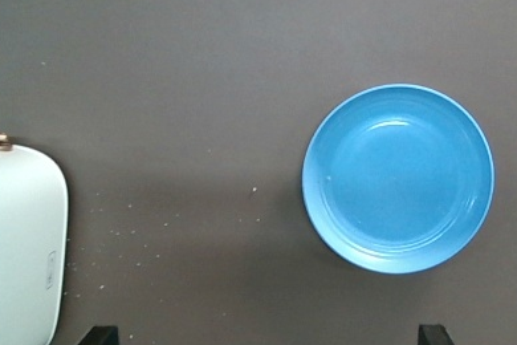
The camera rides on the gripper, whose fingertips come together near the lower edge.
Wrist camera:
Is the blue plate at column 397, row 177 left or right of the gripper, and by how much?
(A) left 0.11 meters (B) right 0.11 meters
B
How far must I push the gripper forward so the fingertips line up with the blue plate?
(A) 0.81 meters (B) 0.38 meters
B
